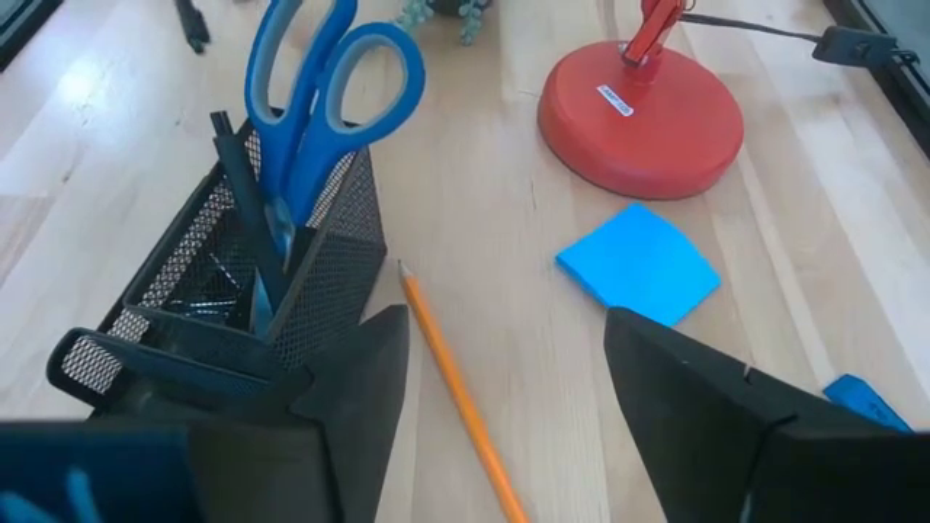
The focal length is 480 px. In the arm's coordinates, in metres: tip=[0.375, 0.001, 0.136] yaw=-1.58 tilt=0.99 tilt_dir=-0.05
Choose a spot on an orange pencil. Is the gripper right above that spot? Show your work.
Orange pencil: pixel (458, 392)
Where the gripper would land: (464, 478)
Gap right in the picture: about -0.003 m
Gap up in the picture: about 0.040 m
Picture right, in the arm's axes = (cos(yaw), sin(yaw)) = (cos(-1.58), sin(-1.58)) = (-0.009, -1.000)
Picture up, in the arm's axes = (-sin(yaw), cos(yaw)) = (1.000, -0.009)
Move = gap right * picture right + gap up * picture up = -0.003 * (-0.009, -1.000) + 0.040 * (1.000, -0.009) = (0.040, 0.003) m
Target = tip + move = (0.375, 0.001) + (0.040, 0.003) = (0.415, 0.004) m
Distance to move = sqrt(0.040^2 + 0.003^2) = 0.040 m
Lined up (within 0.02 m)? 0.040 >= 0.02, so no
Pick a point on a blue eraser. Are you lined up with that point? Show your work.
Blue eraser: pixel (865, 395)
Where the gripper would land: (464, 478)
Gap right in the picture: about 0.219 m
Gap up in the picture: about 0.043 m
Picture right, in the arm's axes = (cos(yaw), sin(yaw)) = (cos(-1.58), sin(-1.58)) = (-0.009, -1.000)
Picture up, in the arm's axes = (-sin(yaw), cos(yaw)) = (1.000, -0.009)
Move = gap right * picture right + gap up * picture up = 0.219 * (-0.009, -1.000) + 0.043 * (1.000, -0.009) = (0.041, -0.219) m
Target = tip + move = (0.375, 0.001) + (0.041, -0.219) = (0.416, -0.218) m
Distance to move = sqrt(0.041^2 + (-0.219)^2) = 0.223 m
Lined up (within 0.02 m)? 0.223 >= 0.02, so no
